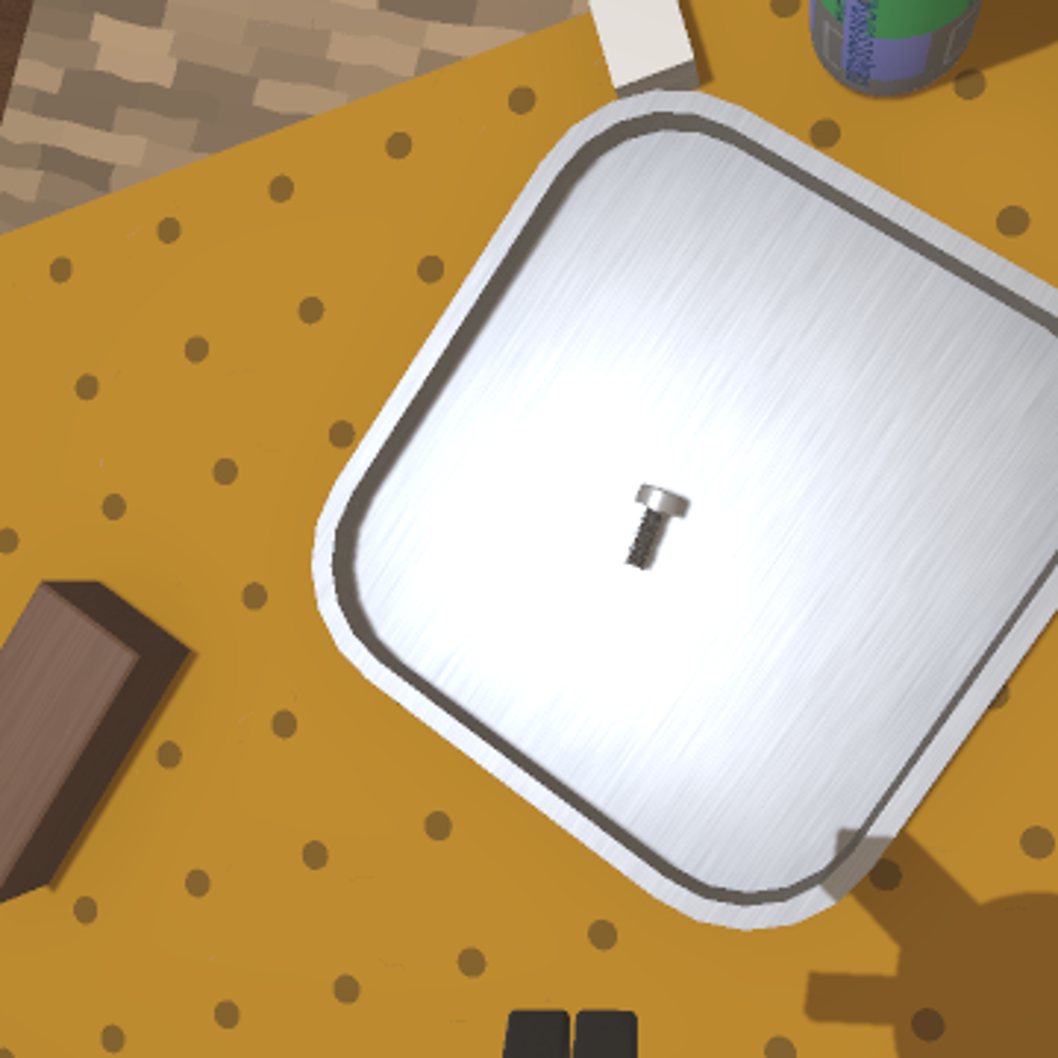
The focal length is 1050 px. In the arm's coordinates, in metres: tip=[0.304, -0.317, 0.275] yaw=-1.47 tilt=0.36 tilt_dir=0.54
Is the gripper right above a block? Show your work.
Block: at (39, 739)
Spot straight below the gripper: (702, 788)
Offset right in the image ≈ -0.229 m
Offset up in the image ≈ 0.014 m
Image right, in the arm's axes = (cos(yaw), sin(yaw)) = (cos(-1.47), sin(-1.47)) = (0.101, -0.995)
Image up, in the arm's axes = (-sin(yaw), cos(yaw)) = (0.995, 0.101)
Move = offset right × image right + offset up × image up = -0.229 × (0.101, -0.995) + 0.014 × (0.995, 0.101) = (-0.009, 0.229) m
Target = tip + move = (0.304, -0.317) + (-0.009, 0.229) = (0.295, -0.088) m
Distance to move = √((-0.009)² + 0.229²) = 0.229 m
Lined up (within 0.02 m)? 0.229 ≥ 0.02, so no
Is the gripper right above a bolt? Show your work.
Bolt: at (650, 521)
Spot straight below the gripper: (702, 788)
Offset right in the image ≈ -0.015 m
Offset up in the image ≈ 0.088 m
Image right, in the arm's axes = (cos(yaw), sin(yaw)) = (cos(-1.47), sin(-1.47)) = (0.101, -0.995)
Image up, in the arm's axes = (-sin(yaw), cos(yaw)) = (0.995, 0.101)
Move = offset right × image right + offset up × image up = -0.015 × (0.101, -0.995) + 0.088 × (0.995, 0.101) = (0.086, 0.024) m
Target = tip + move = (0.304, -0.317) + (0.086, 0.024) = (0.390, -0.293) m
Distance to move = √(0.086² + 0.024²) = 0.089 m
Lined up (within 0.02 m)? 0.089 ≥ 0.02, so no
